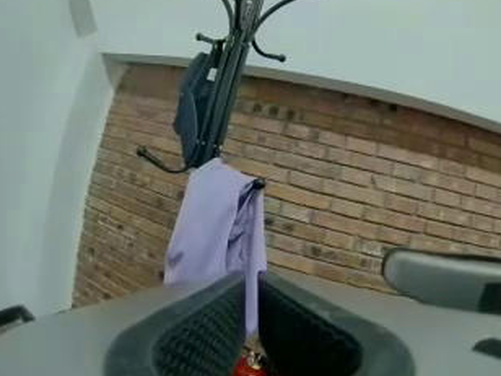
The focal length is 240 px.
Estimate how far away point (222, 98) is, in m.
0.508
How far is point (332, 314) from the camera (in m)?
0.071
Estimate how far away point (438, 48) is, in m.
0.672
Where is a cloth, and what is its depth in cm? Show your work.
Position in the image: (220, 231)
Edge pixels: (173, 235), (264, 250)
Span in the image = √((264 − 173)² + (250 − 235)²) = 92 px
Real span ≈ 15.9 cm
Depth = focal length × real span ÷ span in the image = 240 × 15.9 ÷ 92 = 41.5 cm
